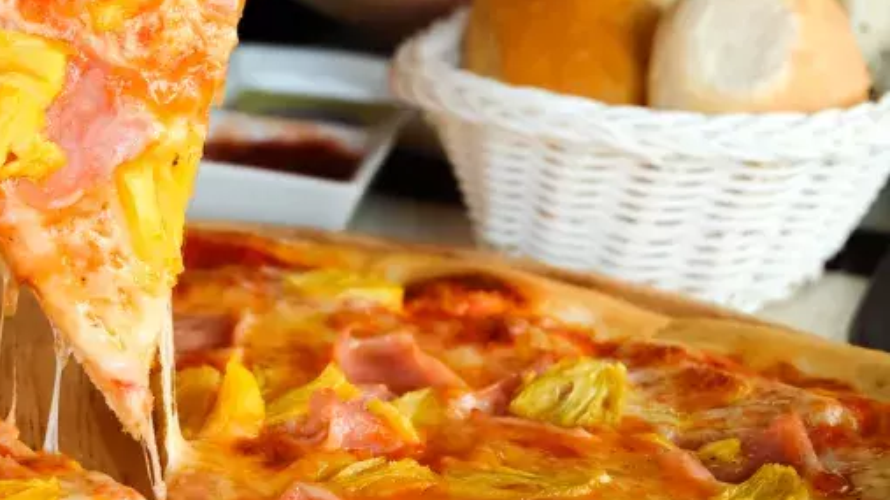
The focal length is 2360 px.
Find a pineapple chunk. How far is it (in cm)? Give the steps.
Location: (518, 485)
Edges: (445, 485), (608, 479)
Span in the image = √((608 − 445)² + (485 − 479)²) = 163 px
Physical span ≈ 3.8 cm
Distance = focal length × physical span ÷ span in the image = 2360 × 3.8 ÷ 163 = 55.0 cm
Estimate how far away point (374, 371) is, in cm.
59.8
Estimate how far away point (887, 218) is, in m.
0.78
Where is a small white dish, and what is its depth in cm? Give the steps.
Location: (297, 137)
Edges: (190, 218), (387, 64)
Span in the image = √((387 − 190)² + (218 − 64)²) = 250 px
Physical span ≈ 7.8 cm
Distance = focal length × physical span ÷ span in the image = 2360 × 7.8 ÷ 250 = 73.6 cm
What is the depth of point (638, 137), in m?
0.65
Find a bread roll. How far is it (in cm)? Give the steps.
Location: (755, 44)
Edges: (655, 42), (859, 50)
Span in the image = √((859 − 655)² + (50 − 42)²) = 204 px
Physical span ≈ 5.8 cm
Distance = focal length × physical span ÷ span in the image = 2360 × 5.8 ÷ 204 = 67.1 cm
